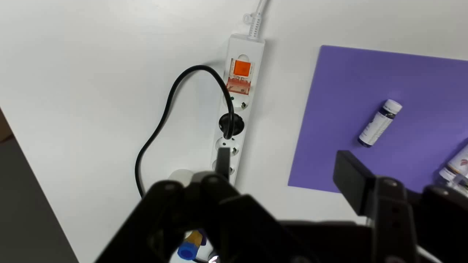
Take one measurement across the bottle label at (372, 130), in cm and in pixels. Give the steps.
Real size: about 4.9 cm
Opposite edges: (364, 142), (384, 116)
Apparent size = sqrt((384 - 364)^2 + (142 - 116)^2) = 33 px
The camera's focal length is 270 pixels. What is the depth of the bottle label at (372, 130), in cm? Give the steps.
Distance from the camera = focal length * real size / apparent size = 270 * 4.9 / 33 = 40.1 cm
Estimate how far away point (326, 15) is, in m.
0.367
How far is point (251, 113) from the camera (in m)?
0.450
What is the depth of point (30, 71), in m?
0.455
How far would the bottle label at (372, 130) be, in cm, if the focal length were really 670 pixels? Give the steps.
Distance from the camera = focal length * real size / apparent size = 670 * 4.9 / 33 = 99.5 cm
